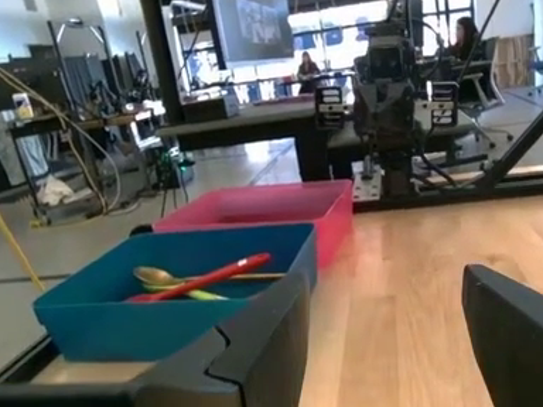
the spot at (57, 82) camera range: 4.13 meters
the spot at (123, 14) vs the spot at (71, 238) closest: the spot at (71, 238)
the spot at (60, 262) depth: 3.41 meters
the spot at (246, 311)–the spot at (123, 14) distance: 6.02 meters
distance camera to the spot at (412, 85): 0.57 meters
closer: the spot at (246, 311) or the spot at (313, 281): the spot at (246, 311)
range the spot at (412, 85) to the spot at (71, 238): 3.80 meters
